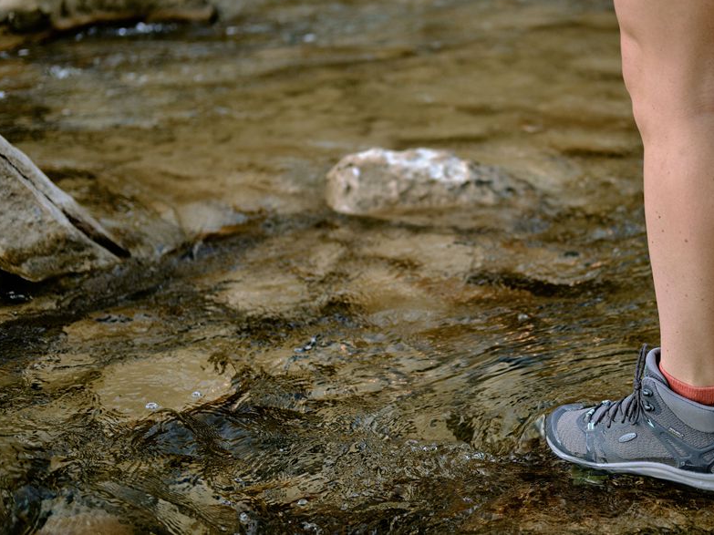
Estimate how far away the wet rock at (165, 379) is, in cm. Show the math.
Opposite edges: (97, 398), (236, 369)
Real size ≈ 31.9 cm
Size in the image = √((236 − 97)² + (398 − 369)²) = 142 px
Focal length ≈ 900 px
Distance = focal length × real size ÷ size in the image = 900 × 31.9 ÷ 142 = 202.2 cm
